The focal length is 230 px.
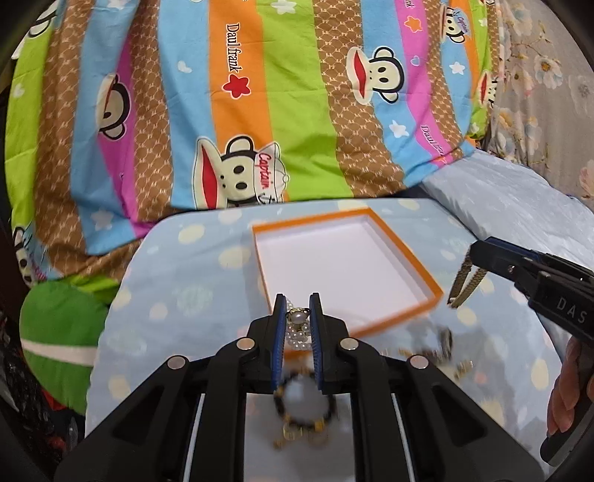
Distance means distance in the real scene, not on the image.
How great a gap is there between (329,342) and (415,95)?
2.527 feet

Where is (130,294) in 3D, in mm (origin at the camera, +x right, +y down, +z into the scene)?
(-251, 81, 272)

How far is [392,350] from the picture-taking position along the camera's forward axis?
218 mm

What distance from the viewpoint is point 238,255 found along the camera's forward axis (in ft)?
1.114

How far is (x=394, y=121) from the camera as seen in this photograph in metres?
0.537

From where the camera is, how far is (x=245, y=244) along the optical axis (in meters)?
0.359

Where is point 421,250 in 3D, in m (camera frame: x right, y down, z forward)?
(0.208, 0.017, 0.342)

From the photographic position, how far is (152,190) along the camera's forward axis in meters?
0.443

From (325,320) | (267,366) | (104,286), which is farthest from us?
(104,286)

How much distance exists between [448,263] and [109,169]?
29.43 inches

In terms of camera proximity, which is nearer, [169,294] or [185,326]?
[185,326]

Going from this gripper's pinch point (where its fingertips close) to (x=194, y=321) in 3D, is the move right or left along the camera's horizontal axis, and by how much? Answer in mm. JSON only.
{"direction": "left", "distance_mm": 126}

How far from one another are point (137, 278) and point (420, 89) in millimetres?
884

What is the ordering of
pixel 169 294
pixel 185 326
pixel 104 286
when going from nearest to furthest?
1. pixel 185 326
2. pixel 169 294
3. pixel 104 286

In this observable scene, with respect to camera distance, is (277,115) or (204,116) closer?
(204,116)

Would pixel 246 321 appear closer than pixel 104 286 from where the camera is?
Yes

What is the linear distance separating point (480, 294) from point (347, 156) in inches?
16.60

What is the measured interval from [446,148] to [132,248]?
927 millimetres

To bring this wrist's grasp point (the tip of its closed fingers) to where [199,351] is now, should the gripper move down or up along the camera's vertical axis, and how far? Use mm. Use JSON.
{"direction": "down", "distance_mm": 91}

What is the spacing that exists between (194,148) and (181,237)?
0.206 meters

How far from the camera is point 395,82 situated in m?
0.504

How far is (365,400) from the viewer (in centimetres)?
4.7

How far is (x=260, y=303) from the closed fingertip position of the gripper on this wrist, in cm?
15.8

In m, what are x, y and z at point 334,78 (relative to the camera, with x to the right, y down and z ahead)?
(0.097, -0.419, 0.478)

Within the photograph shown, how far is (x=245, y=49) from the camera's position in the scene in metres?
0.398

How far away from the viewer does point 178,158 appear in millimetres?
444

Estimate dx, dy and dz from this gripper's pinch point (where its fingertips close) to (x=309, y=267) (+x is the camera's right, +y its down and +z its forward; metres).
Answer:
(0.018, 0.003, 0.191)
